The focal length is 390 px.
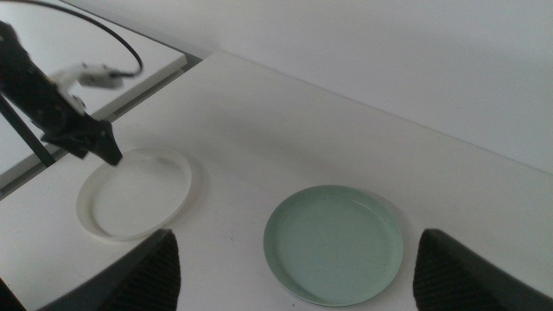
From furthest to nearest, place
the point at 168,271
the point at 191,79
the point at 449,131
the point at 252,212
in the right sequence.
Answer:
the point at 191,79 → the point at 449,131 → the point at 252,212 → the point at 168,271

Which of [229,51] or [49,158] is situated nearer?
[49,158]

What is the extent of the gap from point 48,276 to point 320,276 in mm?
384

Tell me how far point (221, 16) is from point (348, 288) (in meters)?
0.623

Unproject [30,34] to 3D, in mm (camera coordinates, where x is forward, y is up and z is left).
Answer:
(1056, 323, 663)

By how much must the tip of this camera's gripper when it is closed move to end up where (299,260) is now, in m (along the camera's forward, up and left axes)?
(0.416, -0.113, -0.024)

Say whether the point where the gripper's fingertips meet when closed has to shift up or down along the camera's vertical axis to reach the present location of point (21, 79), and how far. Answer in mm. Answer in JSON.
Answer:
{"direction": "up", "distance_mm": 124}

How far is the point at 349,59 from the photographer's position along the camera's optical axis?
0.688m

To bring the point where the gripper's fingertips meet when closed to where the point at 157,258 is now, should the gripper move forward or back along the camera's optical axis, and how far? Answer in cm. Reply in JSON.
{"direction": "back", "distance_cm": 1.9}

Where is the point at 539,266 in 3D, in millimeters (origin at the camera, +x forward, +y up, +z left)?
(500, -143, -336)

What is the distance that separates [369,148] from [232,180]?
23.7 cm

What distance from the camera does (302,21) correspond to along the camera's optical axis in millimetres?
704

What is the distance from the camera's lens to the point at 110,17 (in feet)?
3.787

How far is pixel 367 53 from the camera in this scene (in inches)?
25.72

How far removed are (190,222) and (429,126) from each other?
42.7 cm

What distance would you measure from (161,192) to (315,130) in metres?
0.286

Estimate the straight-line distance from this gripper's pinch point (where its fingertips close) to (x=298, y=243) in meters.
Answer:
0.445

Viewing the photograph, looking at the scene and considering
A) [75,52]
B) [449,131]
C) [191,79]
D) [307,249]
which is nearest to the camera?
[307,249]

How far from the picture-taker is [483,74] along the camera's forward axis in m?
0.542

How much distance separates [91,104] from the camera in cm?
82.3

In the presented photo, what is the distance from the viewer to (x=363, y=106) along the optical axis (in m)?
0.727

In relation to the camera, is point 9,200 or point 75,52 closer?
point 9,200

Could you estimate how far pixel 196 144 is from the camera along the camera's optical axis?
707 mm

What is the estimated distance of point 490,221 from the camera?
550 mm

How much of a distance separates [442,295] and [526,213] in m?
0.547

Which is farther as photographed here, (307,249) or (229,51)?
(229,51)

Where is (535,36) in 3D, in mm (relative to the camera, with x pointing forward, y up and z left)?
(477, 144, -315)
